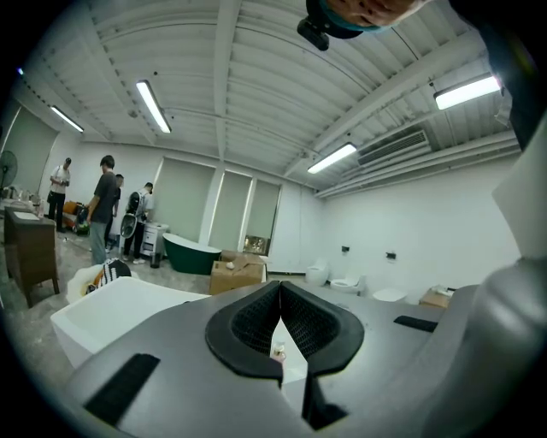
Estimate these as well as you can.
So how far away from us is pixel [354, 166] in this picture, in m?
2.49

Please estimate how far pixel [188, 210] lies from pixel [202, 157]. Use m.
1.39

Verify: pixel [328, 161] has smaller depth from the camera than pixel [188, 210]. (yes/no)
Yes

